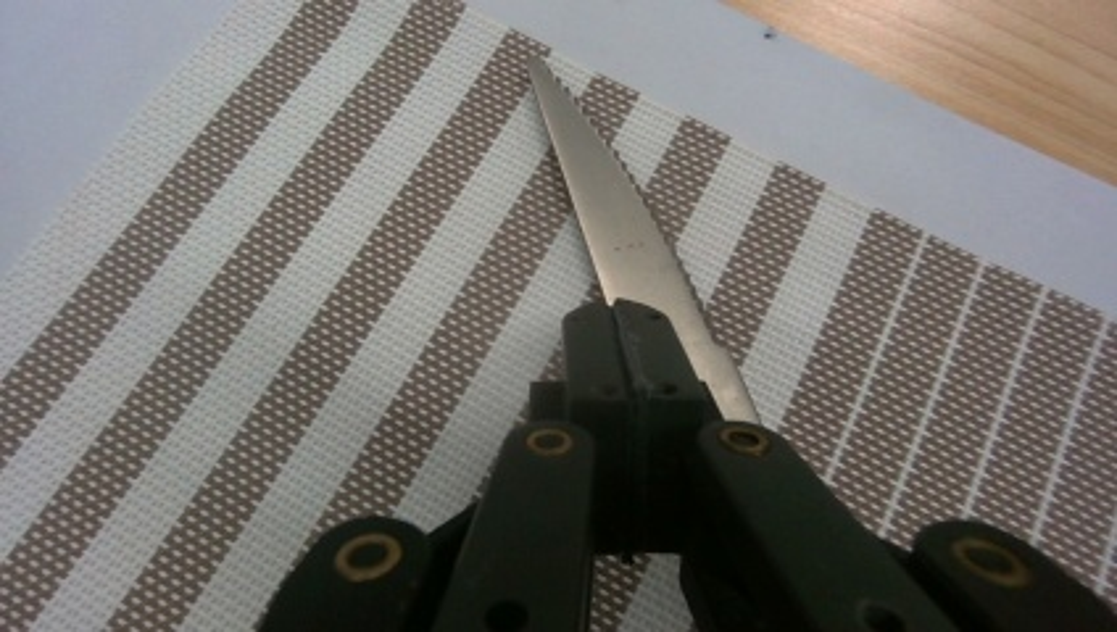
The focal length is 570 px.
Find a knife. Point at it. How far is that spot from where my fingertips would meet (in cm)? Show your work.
Where the fingertips would meet: at (602, 348), depth ≈ 11.2 cm
Knife: at (620, 225), depth ≈ 9.7 cm
Forward = object depth - fingertip depth = 9.7 - 11.2 = -1.5 cm
Right of the fingertips ≈ 0.2 cm
Down from the fingertips ≈ -2.2 cm
Distance = √(forward² + right² + down²) = √((-1.5)² + 0.2² + (-2.2)²) = 2.7 cm
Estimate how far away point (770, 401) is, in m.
0.111
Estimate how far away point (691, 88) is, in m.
0.128
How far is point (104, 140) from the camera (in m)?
0.119
